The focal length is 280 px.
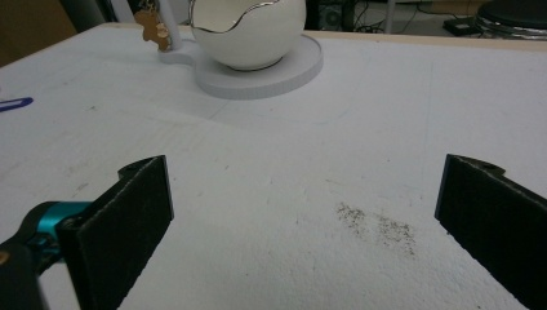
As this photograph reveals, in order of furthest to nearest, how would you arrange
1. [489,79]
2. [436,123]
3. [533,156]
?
[489,79], [436,123], [533,156]

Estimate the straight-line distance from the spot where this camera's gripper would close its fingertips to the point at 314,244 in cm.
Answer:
8.4

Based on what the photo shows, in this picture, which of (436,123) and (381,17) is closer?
(436,123)

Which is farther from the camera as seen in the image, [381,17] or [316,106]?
[381,17]

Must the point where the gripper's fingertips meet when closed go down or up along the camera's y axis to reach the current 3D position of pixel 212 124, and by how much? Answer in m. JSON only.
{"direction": "up", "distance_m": 0.037}

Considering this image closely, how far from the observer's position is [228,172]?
0.23 meters

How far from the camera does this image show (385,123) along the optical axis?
25.5 cm

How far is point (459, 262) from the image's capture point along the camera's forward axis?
15.8 cm

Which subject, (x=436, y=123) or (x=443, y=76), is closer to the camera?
(x=436, y=123)

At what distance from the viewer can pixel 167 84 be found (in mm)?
365

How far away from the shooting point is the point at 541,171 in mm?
198

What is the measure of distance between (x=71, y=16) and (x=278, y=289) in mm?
2201

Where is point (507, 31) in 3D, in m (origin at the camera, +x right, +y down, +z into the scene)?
(0.708, -0.371, 0.842)

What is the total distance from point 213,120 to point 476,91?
26.5 centimetres

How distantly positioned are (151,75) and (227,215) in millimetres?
280

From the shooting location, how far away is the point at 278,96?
1.021ft

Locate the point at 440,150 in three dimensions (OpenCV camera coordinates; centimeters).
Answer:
(13.4, -0.3, 22.3)

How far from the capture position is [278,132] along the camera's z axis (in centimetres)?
26.4

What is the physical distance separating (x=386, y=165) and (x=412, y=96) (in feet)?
0.35

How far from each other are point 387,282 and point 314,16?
5.745 feet

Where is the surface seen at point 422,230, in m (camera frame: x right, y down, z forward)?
(0.094, 0.048, 0.175)

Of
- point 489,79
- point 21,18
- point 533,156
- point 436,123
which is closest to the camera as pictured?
point 533,156

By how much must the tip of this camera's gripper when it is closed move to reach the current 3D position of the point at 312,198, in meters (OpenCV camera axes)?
(0.020, 0.025, 0.091)

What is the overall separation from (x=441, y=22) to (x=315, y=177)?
2301mm

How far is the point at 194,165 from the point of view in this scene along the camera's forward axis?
244 mm

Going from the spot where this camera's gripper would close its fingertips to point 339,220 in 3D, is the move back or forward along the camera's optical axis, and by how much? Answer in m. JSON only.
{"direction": "forward", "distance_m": 0.076}

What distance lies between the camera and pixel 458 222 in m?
0.08
